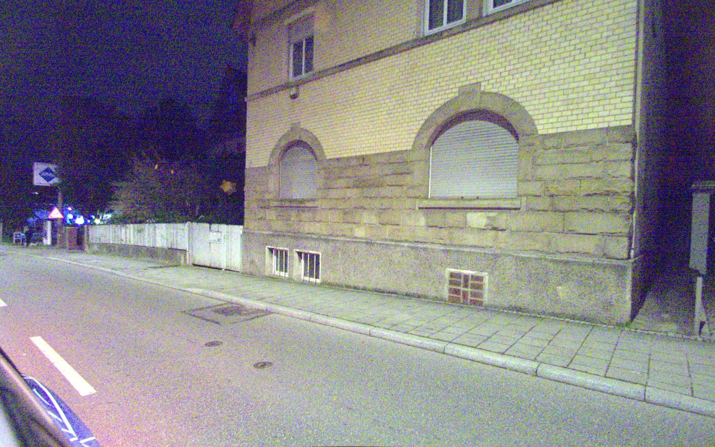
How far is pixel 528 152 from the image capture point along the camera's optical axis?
5.76 m

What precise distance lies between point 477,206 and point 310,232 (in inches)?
166

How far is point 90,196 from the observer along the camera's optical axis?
96.9ft

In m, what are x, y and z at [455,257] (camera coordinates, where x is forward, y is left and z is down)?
(6.47, -1.81, 0.59)

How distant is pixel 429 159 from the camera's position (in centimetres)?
712

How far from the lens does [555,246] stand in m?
5.54

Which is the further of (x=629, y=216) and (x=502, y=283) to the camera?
(x=502, y=283)

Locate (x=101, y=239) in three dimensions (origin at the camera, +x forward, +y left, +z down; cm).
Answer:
(2001, 1349, 91)

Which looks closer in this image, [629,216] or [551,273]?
[629,216]

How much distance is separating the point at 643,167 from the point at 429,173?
10.5ft

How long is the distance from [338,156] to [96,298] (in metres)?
5.96

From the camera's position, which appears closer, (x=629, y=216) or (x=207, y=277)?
(x=629, y=216)

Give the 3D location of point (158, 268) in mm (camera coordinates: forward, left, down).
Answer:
(12779, 6674, 1556)

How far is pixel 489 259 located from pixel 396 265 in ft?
6.09

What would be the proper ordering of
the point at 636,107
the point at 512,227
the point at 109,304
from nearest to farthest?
the point at 636,107, the point at 512,227, the point at 109,304

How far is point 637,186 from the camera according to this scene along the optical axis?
4.91 metres

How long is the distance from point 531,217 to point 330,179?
4466 mm

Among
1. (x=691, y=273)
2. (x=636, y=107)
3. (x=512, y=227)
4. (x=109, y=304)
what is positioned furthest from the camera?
(x=691, y=273)

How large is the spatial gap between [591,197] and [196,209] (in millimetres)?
14593

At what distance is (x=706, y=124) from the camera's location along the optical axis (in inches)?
633

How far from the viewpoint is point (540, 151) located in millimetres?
5670

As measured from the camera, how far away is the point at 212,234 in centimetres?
1230

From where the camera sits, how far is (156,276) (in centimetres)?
1111
